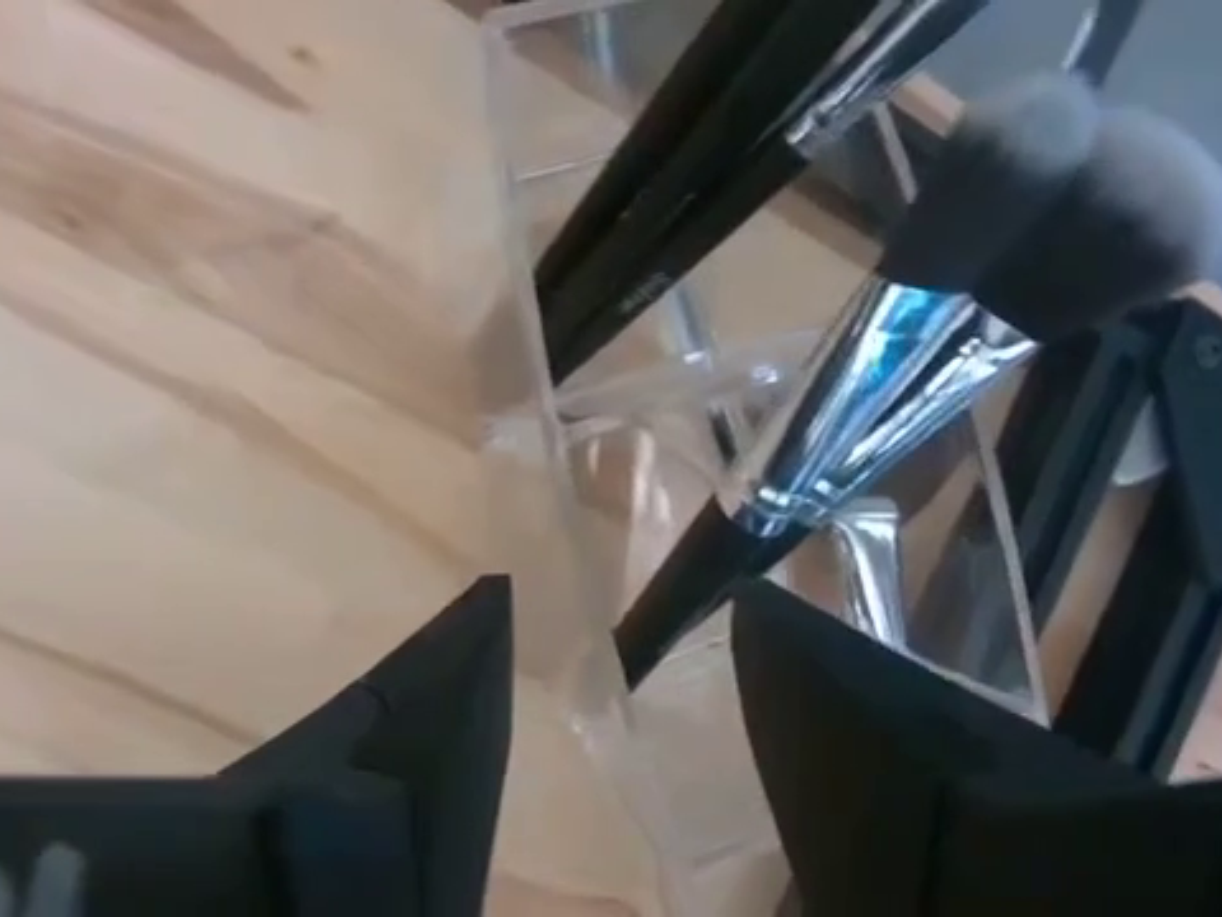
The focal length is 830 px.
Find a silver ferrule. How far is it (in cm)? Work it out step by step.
Position in the image: (894, 327)
Edges: (744, 529), (923, 291)
Size in the image = √((923 − 744)² + (529 − 291)²) = 298 px
Real size ≈ 4.4 cm
Depth = focal length × real size ÷ size in the image = 830 × 4.4 ÷ 298 = 12.3 cm
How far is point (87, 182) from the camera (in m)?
0.172
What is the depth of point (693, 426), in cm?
20.4
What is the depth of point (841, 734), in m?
0.075
